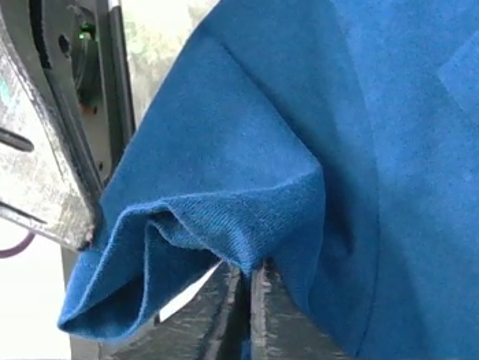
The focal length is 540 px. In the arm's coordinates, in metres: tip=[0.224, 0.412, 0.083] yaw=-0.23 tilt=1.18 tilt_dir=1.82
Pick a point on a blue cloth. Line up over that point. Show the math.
Blue cloth: at (431, 108)
Spot straight below the gripper: (389, 263)
Gap right in the image ≈ 0.020 m
Gap up in the image ≈ 0.052 m
Image right, in the arm's axes = (cos(yaw), sin(yaw)) = (cos(-0.23), sin(-0.23)) = (0.974, -0.228)
Image up, in the arm's axes = (-sin(yaw), cos(yaw)) = (0.228, 0.974)
Move = gap right × image right + gap up × image up = 0.020 × (0.974, -0.228) + 0.052 × (0.228, 0.974) = (0.031, 0.046) m
New position = tip + move = (0.224, 0.412) + (0.031, 0.046) = (0.255, 0.458) m
Length of the move = √(0.031² + 0.046²) = 0.055 m
Already lined up (within 0.02 m)? 0.055 ≥ 0.02, so no
